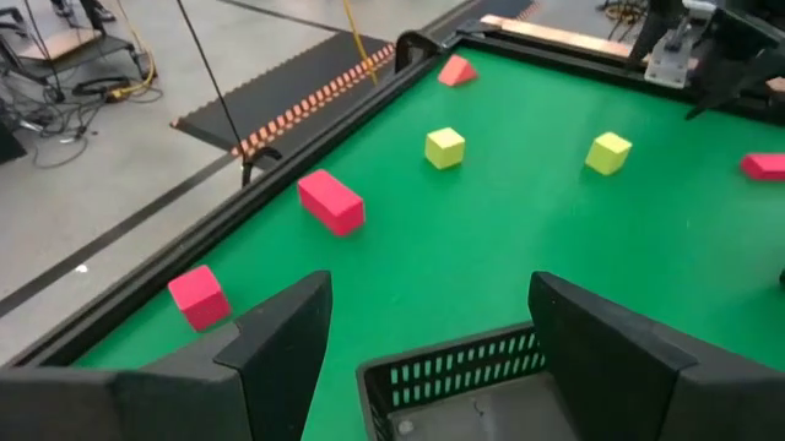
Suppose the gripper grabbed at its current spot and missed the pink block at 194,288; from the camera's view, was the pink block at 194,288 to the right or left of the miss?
left

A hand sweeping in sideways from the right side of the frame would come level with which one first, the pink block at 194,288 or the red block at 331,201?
the red block

